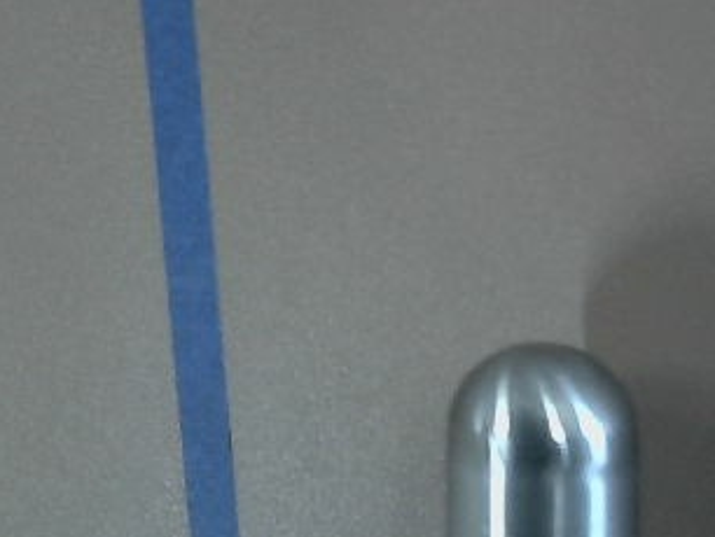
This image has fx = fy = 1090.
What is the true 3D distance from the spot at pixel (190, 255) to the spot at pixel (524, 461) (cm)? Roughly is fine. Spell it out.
seven centimetres
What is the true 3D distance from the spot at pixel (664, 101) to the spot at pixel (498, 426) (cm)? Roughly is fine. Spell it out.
five centimetres
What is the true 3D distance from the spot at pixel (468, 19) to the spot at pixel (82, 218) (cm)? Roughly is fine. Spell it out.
eight centimetres
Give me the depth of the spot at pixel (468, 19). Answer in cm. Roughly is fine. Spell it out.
fifteen centimetres
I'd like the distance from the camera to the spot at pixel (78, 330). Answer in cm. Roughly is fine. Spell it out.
twenty centimetres
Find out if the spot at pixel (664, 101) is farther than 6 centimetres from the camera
yes
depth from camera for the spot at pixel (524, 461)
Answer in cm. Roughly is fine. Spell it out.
thirteen centimetres
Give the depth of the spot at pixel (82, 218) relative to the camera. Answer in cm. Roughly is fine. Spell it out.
nineteen centimetres
